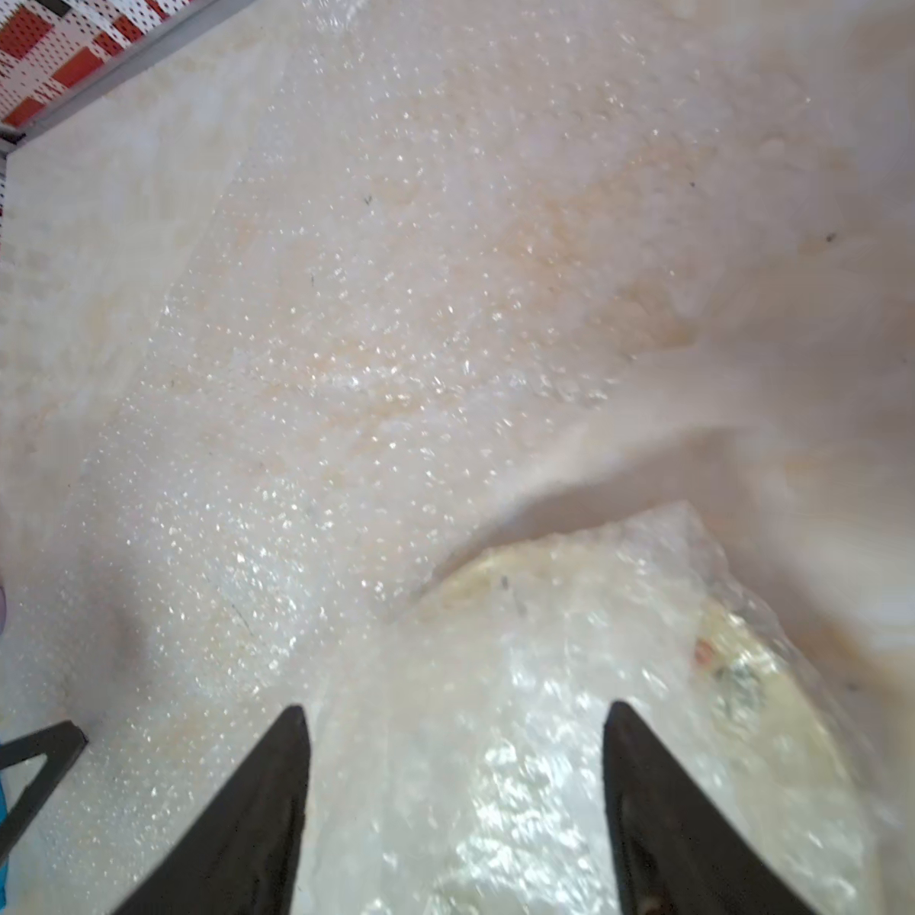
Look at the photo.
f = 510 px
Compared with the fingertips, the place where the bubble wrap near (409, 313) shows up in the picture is higher.
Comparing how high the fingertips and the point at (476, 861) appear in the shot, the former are higher.
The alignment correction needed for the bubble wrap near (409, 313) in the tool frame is 1.8 cm to the left and 3.7 cm up.
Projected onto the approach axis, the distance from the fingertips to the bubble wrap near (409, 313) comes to 16.7 cm.
